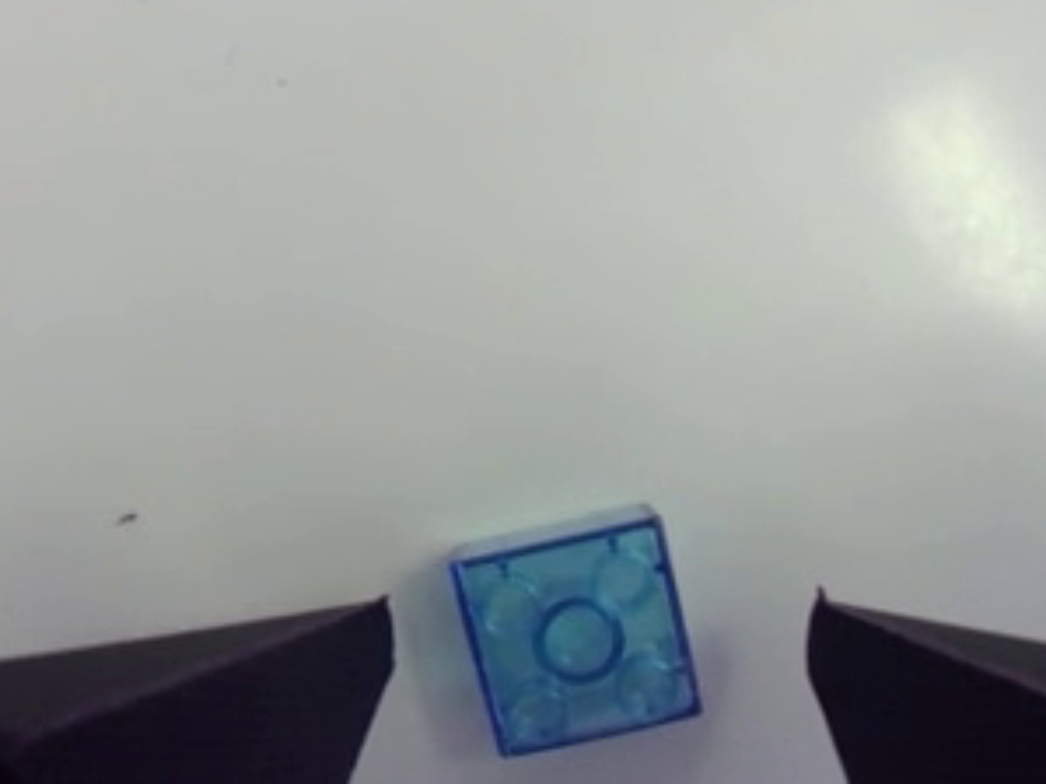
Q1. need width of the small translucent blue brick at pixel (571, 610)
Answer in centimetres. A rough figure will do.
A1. Approximately 3 centimetres.

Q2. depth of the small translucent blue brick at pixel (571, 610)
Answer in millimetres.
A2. Approximately 111 millimetres.

